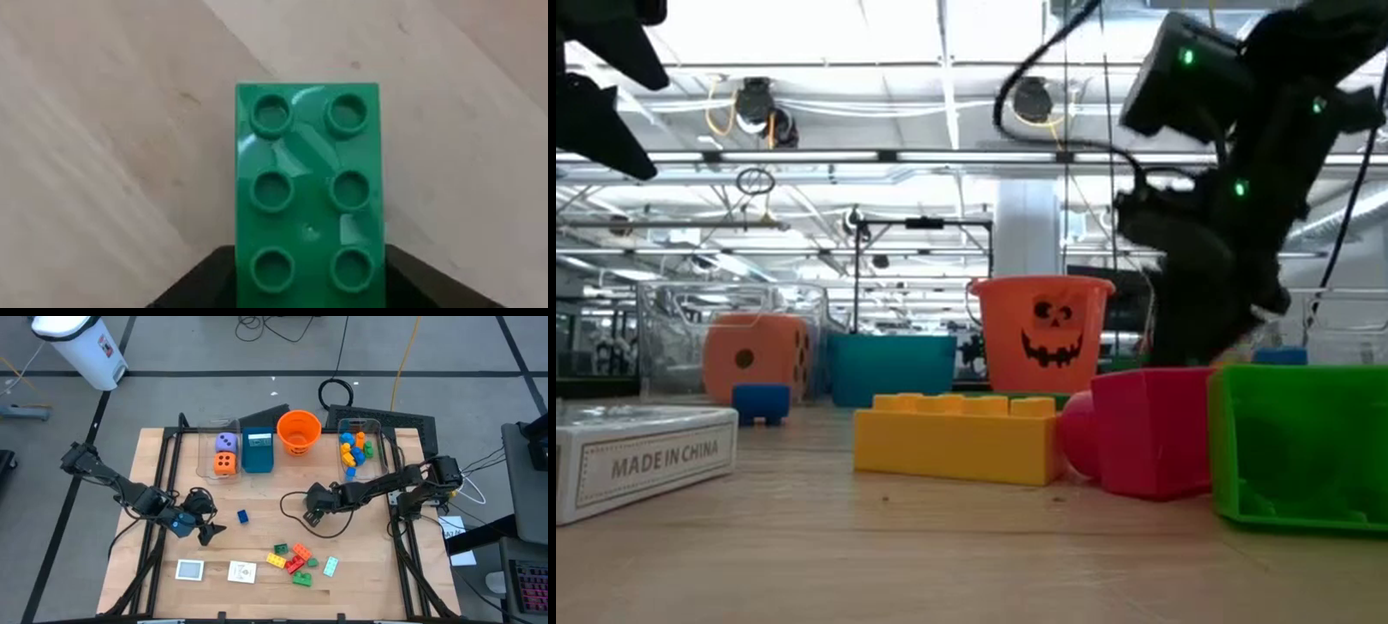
**From this vantage point, how far off is the spot at (x=433, y=133)? A rough figure will do.**
12 centimetres

**Does the spot at (x=224, y=221) or the spot at (x=274, y=97) sit farther from the camera?**
the spot at (x=224, y=221)

**At what distance from the camera does the green brick @ (x=308, y=232) appear? A rough figure will do.**
9 centimetres

**Distance of the spot at (x=326, y=206) from the lens? A rough figure will do.**
9 centimetres

